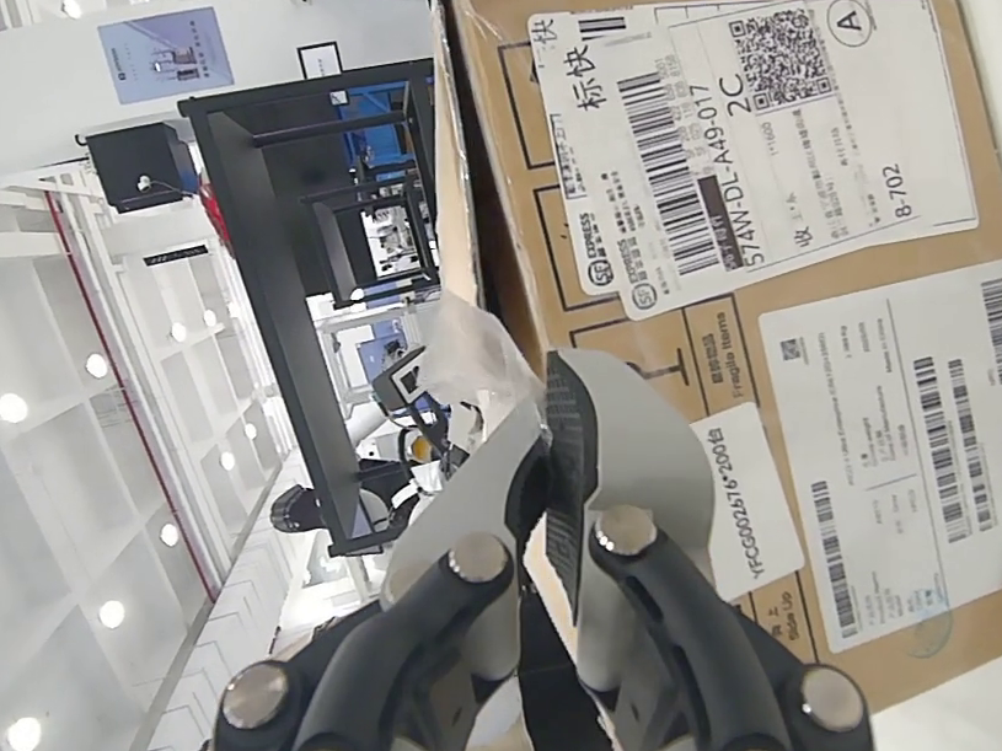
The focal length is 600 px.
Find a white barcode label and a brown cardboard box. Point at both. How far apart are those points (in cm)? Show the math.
White barcode label: at (901, 407), depth ~ 17.3 cm
Brown cardboard box: at (503, 214), depth ~ 15.3 cm
Difference across the image ~ 12.6 cm
Depth difference = 17.3 - 15.3 = 2.0 cm
Distance = sqrt(difference across the image**2 + depth difference**2) = sqrt(12.6**2 + 2.0**2) = 12.8 cm
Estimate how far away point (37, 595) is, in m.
3.75
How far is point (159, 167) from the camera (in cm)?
361.0
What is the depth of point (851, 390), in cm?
17.0
